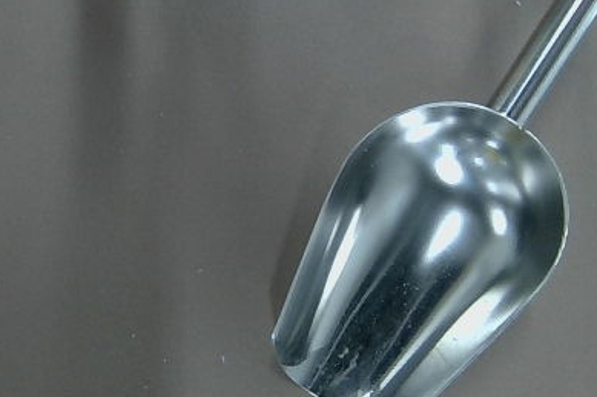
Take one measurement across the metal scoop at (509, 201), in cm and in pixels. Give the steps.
Physical size: about 8.4 cm
Edges: (416, 108), (561, 252)
Size in pixels = sqrt((561 - 416)^2 + (252 - 108)^2) = 204 px
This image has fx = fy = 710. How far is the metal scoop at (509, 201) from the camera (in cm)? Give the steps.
Depth = focal length * physical size / size in pixels = 710 * 8.4 / 204 = 29.2 cm
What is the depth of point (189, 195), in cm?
34.0
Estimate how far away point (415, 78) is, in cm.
34.4
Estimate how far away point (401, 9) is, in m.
0.348
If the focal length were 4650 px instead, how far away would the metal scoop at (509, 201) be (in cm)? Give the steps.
Depth = focal length * physical size / size in pixels = 4650 * 8.4 / 204 = 191.5 cm
